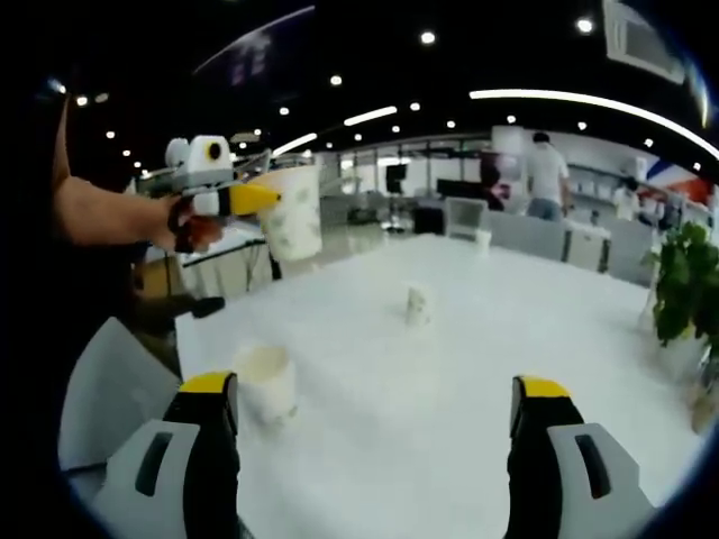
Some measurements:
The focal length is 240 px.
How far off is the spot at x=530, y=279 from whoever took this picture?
64.4 centimetres
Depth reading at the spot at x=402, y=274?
72.1 centimetres
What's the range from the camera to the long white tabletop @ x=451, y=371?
33.0 centimetres
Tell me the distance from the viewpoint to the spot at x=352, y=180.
564.7 centimetres
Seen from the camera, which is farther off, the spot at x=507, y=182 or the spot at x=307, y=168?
The spot at x=507, y=182
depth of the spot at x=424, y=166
534.9 centimetres
